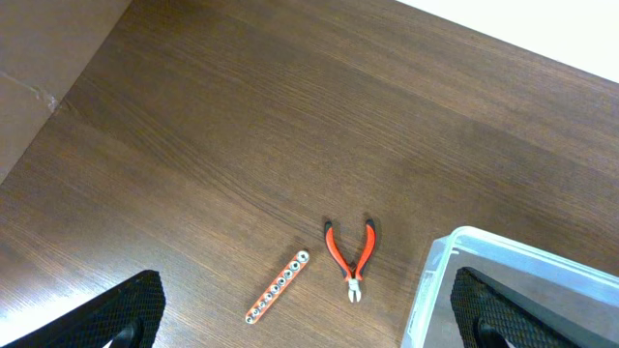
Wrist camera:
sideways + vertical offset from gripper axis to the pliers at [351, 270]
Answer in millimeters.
57 mm to the right; 237 mm down
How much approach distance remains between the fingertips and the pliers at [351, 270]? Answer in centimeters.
~26.0 cm
